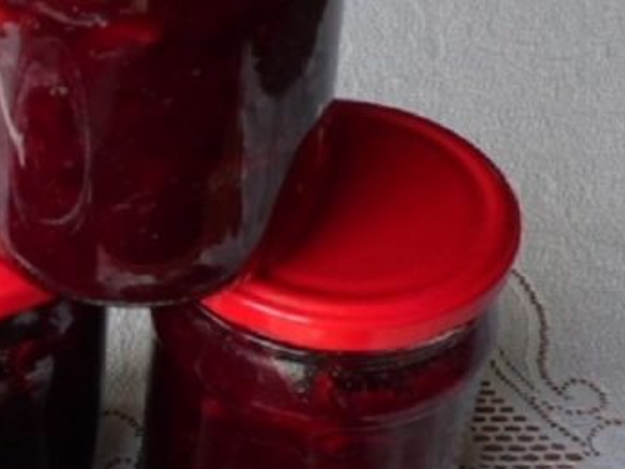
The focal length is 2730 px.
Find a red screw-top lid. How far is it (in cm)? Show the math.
Position in the image: (382, 242)
Edges: (240, 326), (495, 166)
Size in the image = sqrt((495 - 240)^2 + (326 - 166)^2) = 301 px
Physical size: about 7.3 cm
Depth = focal length * physical size / size in the image = 2730 * 7.3 / 301 = 66.2 cm
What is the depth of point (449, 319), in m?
0.65
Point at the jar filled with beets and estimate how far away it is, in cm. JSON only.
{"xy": [331, 379], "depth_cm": 66.2}
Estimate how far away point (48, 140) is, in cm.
61.6
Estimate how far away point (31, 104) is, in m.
0.61
